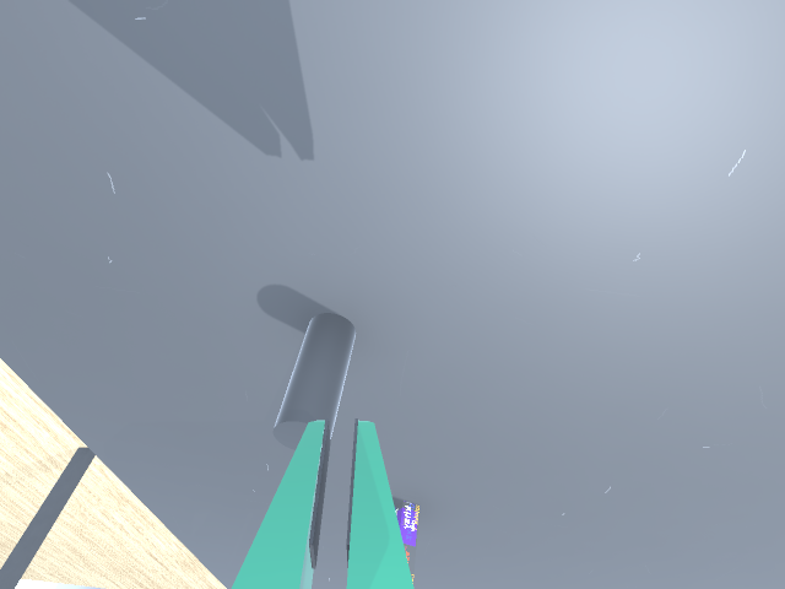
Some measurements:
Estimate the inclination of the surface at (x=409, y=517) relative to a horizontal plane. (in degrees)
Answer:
roughly 90°
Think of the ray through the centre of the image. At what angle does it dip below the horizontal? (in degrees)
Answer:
roughly 46°
